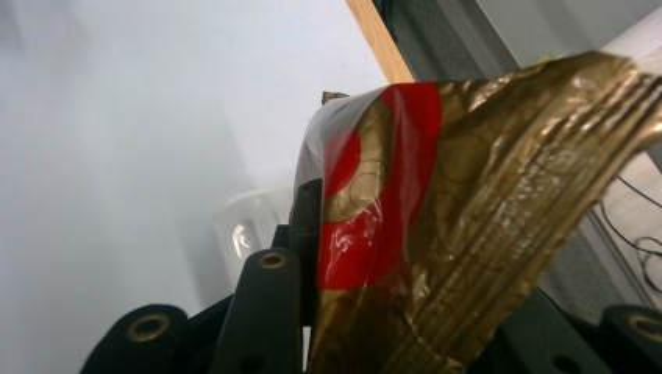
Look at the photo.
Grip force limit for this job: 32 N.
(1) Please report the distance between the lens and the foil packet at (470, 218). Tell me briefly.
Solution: 5.6 centimeters or so.
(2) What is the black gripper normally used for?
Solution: Grasping and holding objects.
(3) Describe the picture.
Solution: A black robotic gripper holds a shiny gold and red wrapper above a white surface, with a clear plastic item behind it.
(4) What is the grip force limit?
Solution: The grip force limit is 32 N.
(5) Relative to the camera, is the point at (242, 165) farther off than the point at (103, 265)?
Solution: yes
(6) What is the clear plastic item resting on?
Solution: The clear plastic item is on the white surface.
